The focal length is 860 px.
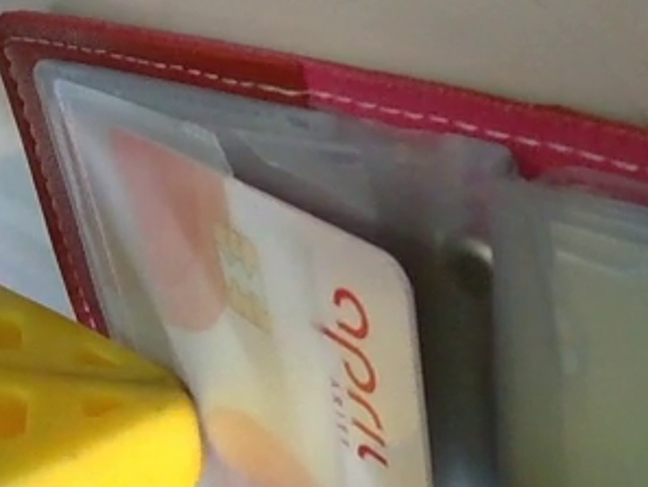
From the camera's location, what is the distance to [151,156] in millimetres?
99

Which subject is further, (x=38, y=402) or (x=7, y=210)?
(x=7, y=210)

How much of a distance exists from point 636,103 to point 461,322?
0.085ft

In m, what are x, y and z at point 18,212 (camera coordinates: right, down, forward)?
(-0.054, -0.005, 0.157)

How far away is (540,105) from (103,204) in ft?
0.215

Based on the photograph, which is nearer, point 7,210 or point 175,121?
point 175,121

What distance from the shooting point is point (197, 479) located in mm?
123

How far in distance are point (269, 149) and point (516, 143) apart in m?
0.026

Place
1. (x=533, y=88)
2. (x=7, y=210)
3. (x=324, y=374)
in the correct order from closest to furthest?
1. (x=533, y=88)
2. (x=324, y=374)
3. (x=7, y=210)

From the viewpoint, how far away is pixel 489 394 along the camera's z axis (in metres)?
0.079

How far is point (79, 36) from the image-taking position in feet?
0.353

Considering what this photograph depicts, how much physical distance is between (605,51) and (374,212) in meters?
0.026

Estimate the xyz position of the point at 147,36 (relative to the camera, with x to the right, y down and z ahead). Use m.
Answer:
(-0.020, -0.023, 0.099)

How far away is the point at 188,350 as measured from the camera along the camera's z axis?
11.2 centimetres

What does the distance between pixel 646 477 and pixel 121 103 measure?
0.068 metres

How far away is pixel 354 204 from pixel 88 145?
45 millimetres

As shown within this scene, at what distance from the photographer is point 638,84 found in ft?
0.196

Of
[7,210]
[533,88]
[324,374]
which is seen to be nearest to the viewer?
[533,88]

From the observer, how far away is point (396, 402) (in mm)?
80

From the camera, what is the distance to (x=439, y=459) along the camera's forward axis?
0.088 meters

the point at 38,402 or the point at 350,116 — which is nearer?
the point at 350,116

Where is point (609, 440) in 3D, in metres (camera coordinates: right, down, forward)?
(0.024, 0.017, 0.071)

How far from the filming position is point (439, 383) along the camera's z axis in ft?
0.272
